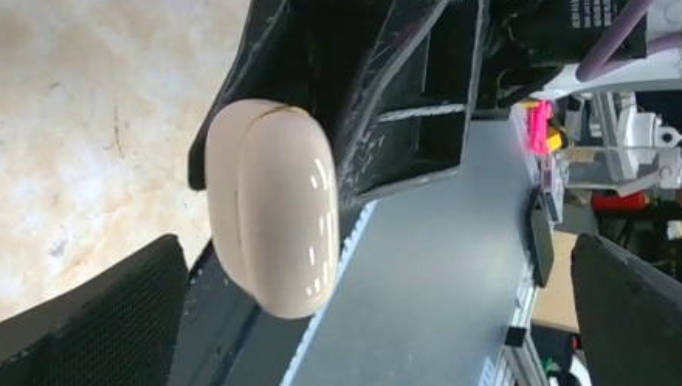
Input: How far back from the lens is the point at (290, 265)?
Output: 16.4 cm
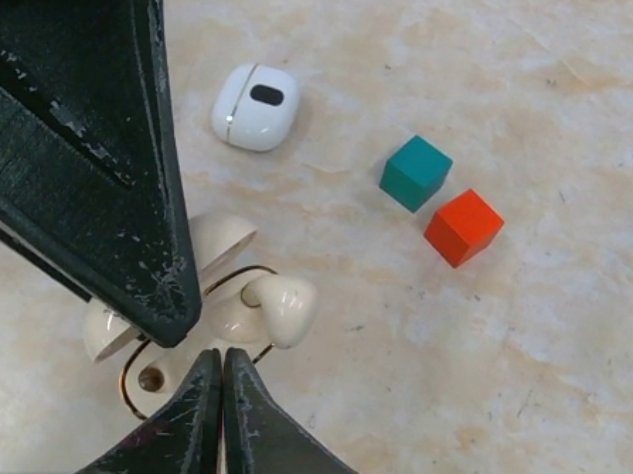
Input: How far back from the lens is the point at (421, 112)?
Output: 38.3 cm
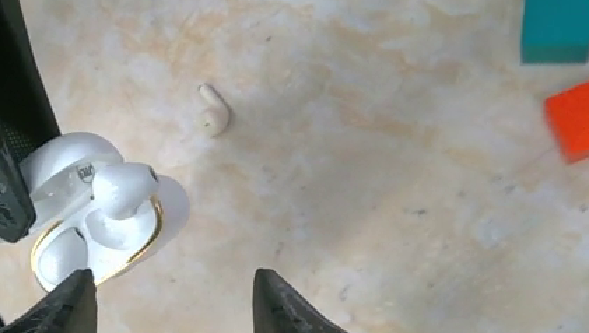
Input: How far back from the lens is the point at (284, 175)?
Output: 31.9 cm
